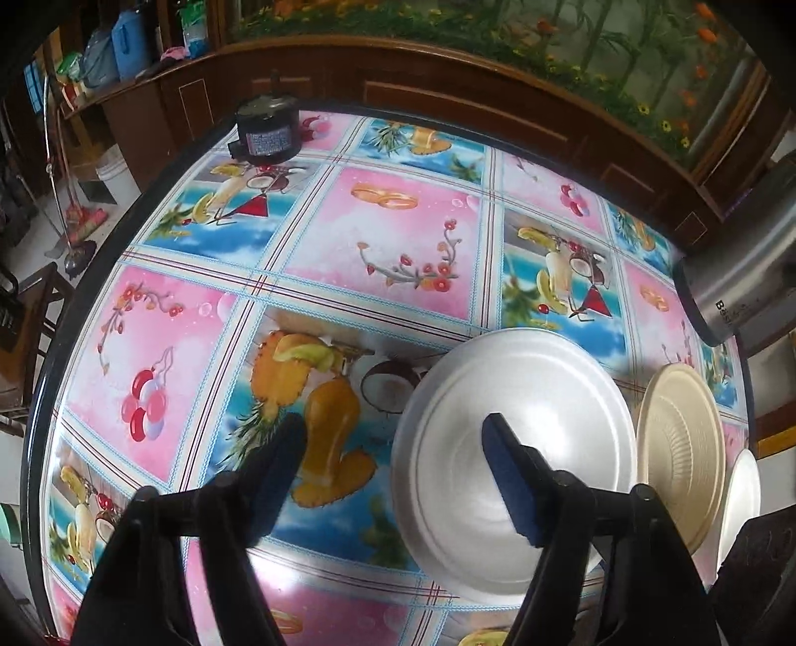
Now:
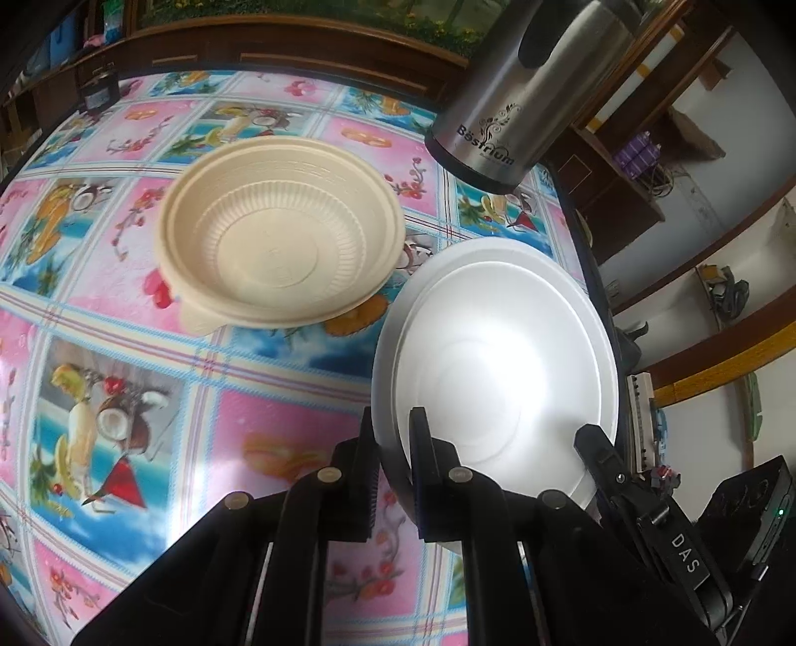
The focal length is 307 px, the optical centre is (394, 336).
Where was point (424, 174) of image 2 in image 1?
[689, 342]
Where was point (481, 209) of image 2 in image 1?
[713, 371]
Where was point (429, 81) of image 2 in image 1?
[570, 132]
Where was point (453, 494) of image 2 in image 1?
on the gripper
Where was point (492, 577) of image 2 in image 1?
on the gripper
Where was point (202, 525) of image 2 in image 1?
on the gripper
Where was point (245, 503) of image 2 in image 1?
on the gripper
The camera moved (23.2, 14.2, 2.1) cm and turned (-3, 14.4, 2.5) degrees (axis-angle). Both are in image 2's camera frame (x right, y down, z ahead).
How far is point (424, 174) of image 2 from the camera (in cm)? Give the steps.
In image 1: (689, 342)
Lens distortion: too large to triangulate
Depth by eye ≈ 27.3 cm
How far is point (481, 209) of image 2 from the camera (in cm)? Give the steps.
In image 1: (713, 371)
Lens distortion: too large to triangulate
Depth by eye ≈ 28.2 cm
